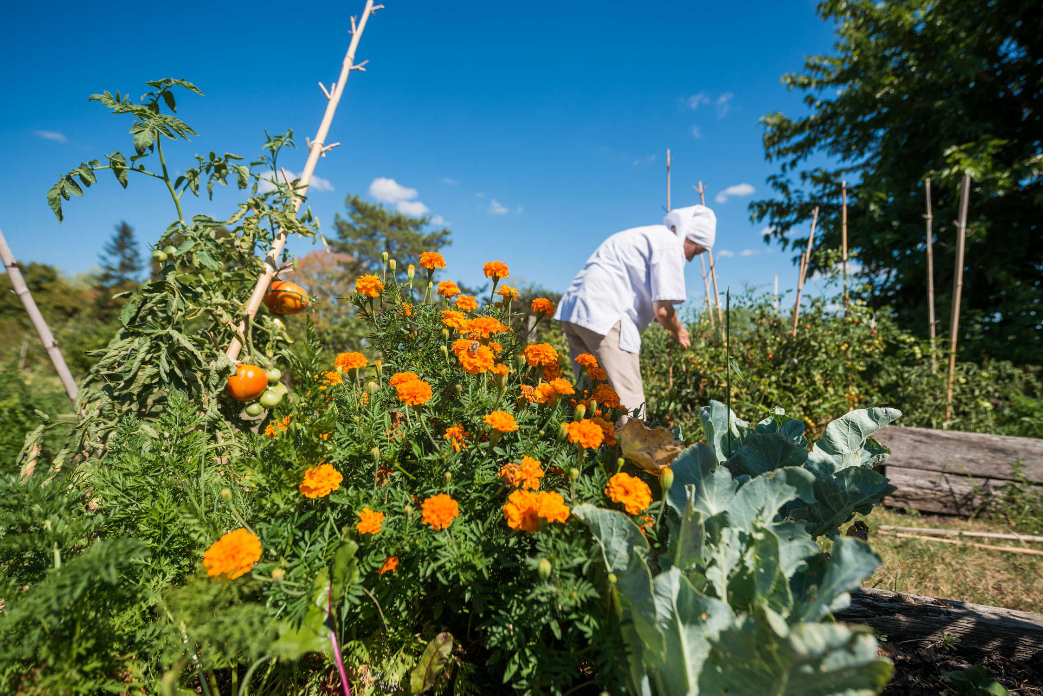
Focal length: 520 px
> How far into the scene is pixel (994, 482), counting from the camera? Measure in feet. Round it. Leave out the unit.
9
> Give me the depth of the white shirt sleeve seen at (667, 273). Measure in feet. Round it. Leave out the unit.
8
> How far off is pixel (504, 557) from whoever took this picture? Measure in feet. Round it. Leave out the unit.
4
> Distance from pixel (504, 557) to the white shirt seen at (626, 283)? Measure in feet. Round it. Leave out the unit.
5
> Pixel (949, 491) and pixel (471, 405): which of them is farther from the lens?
pixel (949, 491)
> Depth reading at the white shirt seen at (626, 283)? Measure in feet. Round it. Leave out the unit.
8
